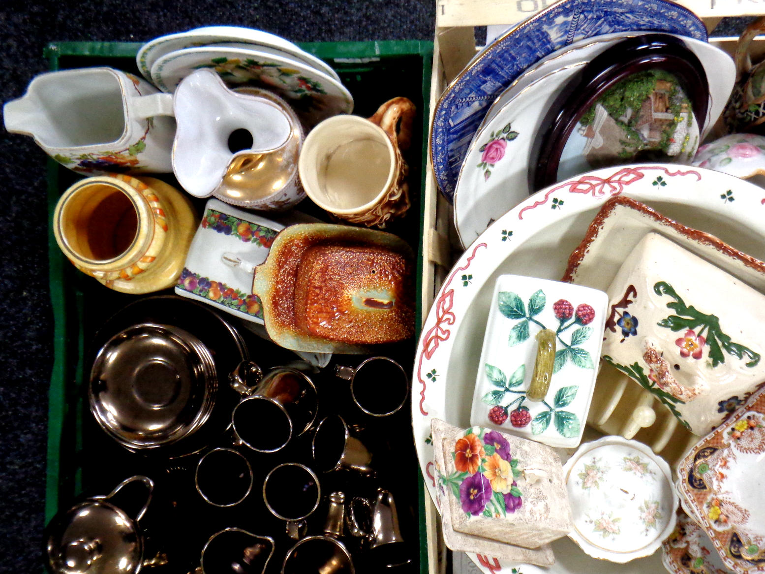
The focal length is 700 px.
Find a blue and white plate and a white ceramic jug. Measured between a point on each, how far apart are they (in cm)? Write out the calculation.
Blue and white plate: at (530, 51), depth ≈ 51.9 cm
White ceramic jug: at (95, 120), depth ≈ 66.0 cm
Offset across the image ≈ 39.8 cm
Depth offset = 66.0 - 51.9 = 14.1 cm
Total distance = sqrt(offset across the image^2 + depth offset^2) = sqrt(39.8^2 + 14.1^2) = 42.2 cm
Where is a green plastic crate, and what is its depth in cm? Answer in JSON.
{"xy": [76, 425], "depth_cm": 72.0}
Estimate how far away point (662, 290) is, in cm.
52.9
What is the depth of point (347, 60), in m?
0.669
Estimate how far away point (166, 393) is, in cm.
67.3
